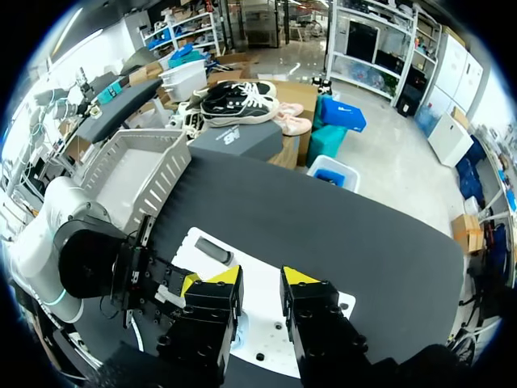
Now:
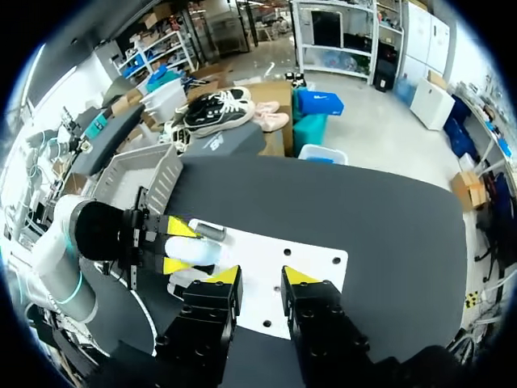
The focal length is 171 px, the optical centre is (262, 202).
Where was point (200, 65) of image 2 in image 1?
[227, 51]
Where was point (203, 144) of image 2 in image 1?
[217, 135]
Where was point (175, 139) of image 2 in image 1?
[188, 123]
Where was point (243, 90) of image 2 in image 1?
[270, 85]
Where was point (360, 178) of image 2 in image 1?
[383, 216]
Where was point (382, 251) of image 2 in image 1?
[387, 297]
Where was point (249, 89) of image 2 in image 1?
[275, 86]
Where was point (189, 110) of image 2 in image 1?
[208, 95]
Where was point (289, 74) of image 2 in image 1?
[317, 79]
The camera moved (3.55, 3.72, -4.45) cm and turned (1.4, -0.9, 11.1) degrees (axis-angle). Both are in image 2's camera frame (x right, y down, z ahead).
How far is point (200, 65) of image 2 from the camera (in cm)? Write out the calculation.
In image 1: (227, 51)
Lens distortion: too large to triangulate
Depth ≈ 243.5 cm
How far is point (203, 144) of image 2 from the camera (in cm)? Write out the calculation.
In image 1: (217, 135)
Lens distortion: too large to triangulate
Depth ≈ 63.7 cm
